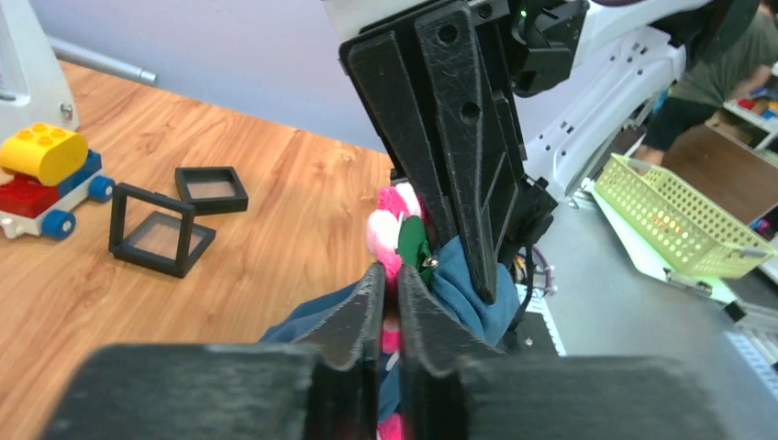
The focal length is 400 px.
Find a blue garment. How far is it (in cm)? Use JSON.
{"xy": [484, 318], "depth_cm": 17.0}
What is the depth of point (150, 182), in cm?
47.2
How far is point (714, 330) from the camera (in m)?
0.621
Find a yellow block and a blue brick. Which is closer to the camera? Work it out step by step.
Yellow block: at (44, 151), depth ≈ 34.0 cm
Blue brick: at (93, 164), depth ≈ 40.9 cm
Compare the depths: 34.0 < 40.9
Closer to the camera: yellow block
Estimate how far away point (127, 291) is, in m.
0.358
